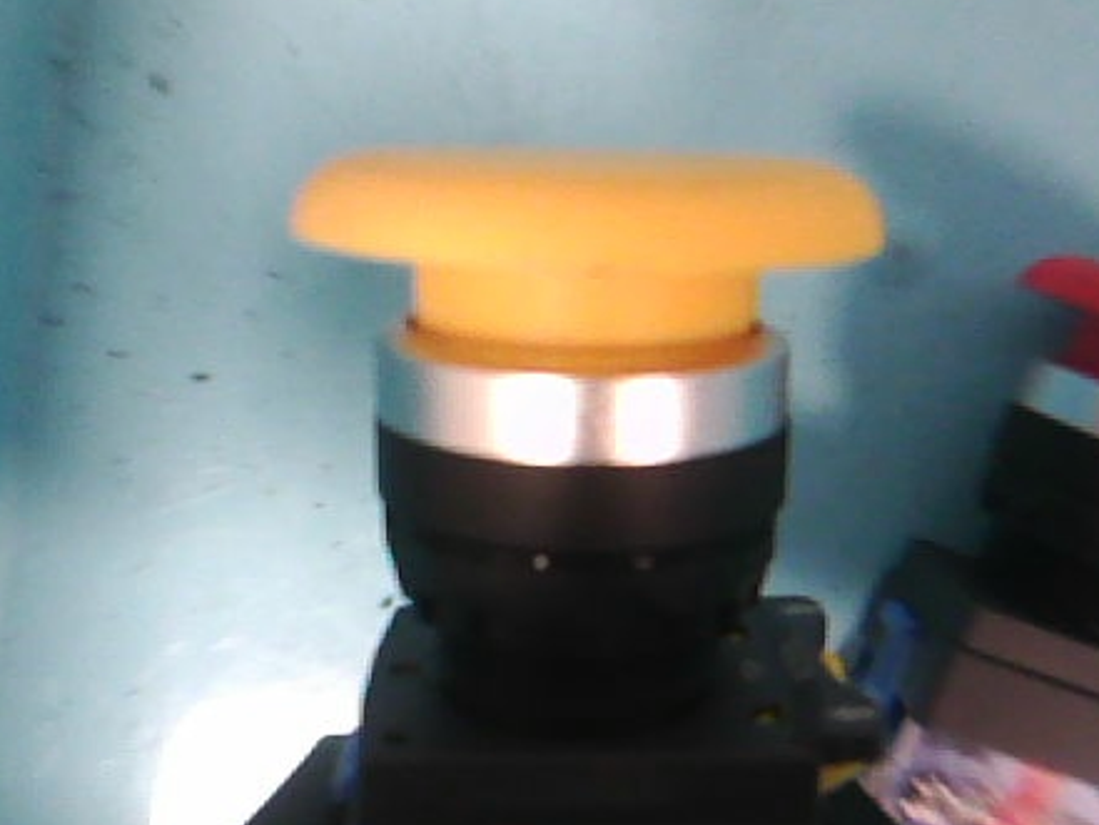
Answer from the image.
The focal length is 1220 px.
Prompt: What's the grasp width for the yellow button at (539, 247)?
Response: 0.012m

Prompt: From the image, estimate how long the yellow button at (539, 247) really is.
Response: Around 0.038m, longest side.

